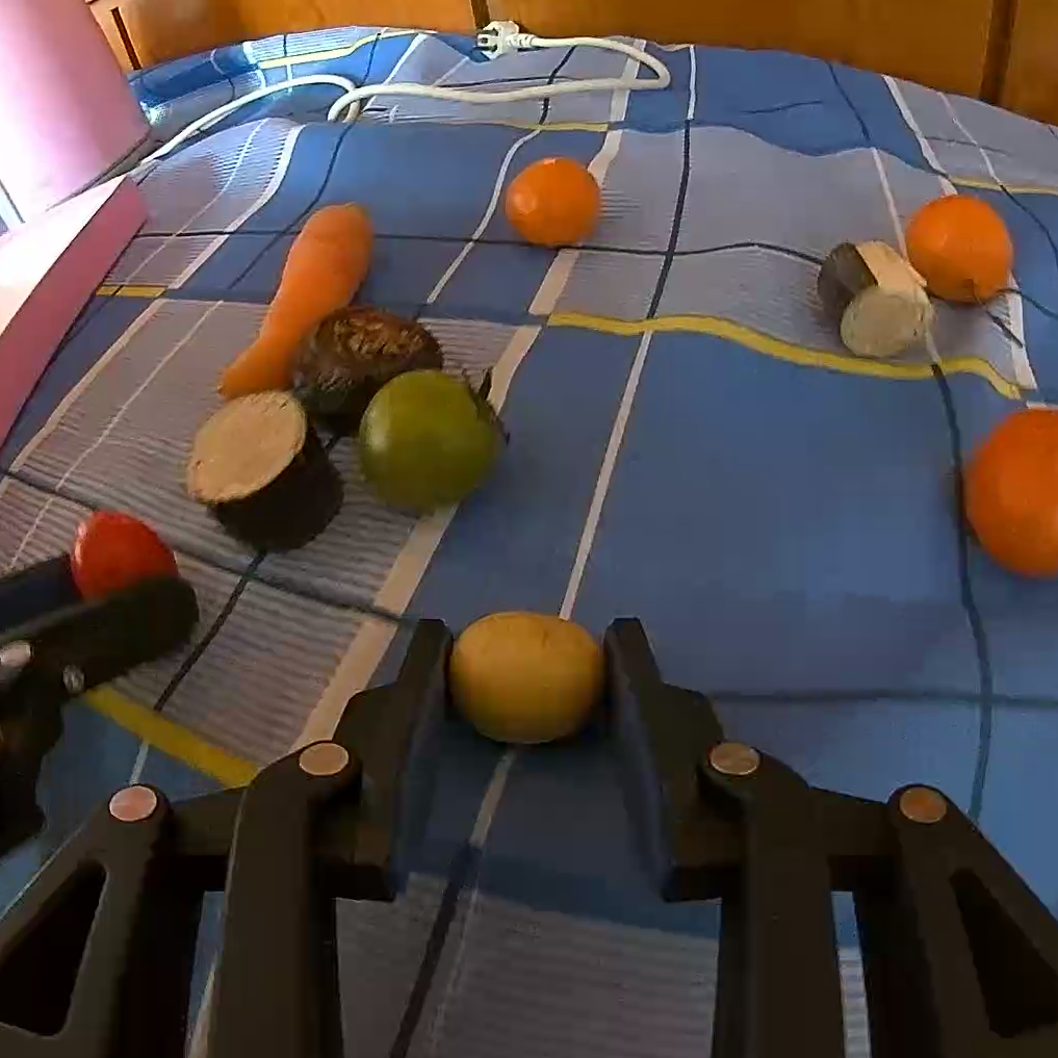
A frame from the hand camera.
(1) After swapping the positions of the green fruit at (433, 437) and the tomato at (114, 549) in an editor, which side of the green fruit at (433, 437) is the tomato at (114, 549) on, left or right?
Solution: right
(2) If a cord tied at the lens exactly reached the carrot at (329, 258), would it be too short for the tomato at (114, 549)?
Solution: no
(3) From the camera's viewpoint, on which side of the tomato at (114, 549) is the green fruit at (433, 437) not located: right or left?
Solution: left
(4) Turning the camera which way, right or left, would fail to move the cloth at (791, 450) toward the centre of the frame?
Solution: left
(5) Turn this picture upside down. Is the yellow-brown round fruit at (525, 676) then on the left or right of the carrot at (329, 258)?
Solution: left
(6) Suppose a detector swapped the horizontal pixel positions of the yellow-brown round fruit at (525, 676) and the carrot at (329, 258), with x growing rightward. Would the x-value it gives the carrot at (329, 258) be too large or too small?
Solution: too large
